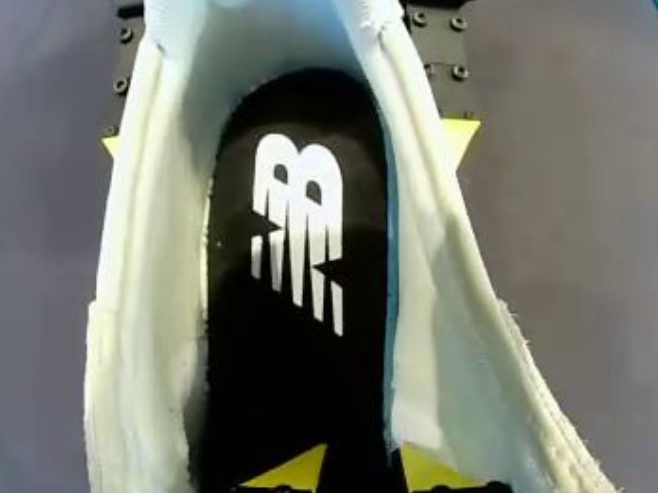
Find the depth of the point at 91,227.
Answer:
0.160 meters.
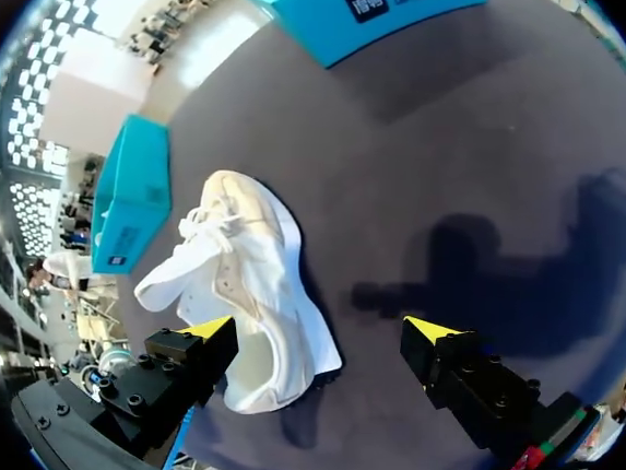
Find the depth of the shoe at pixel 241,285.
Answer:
0.177 meters.
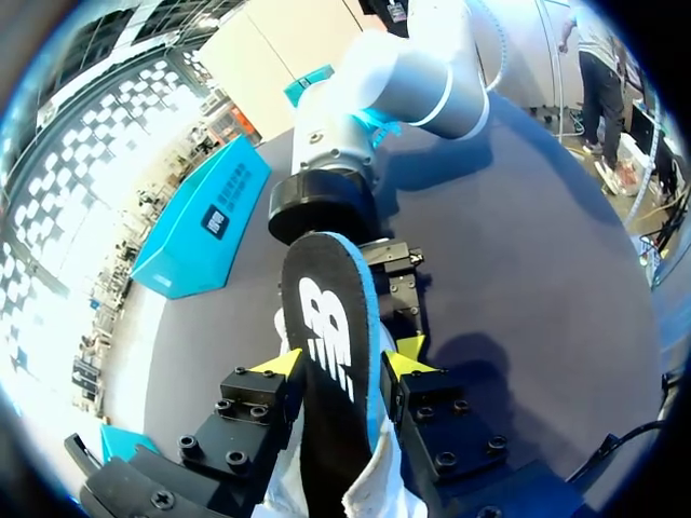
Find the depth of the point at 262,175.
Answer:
0.535 meters.
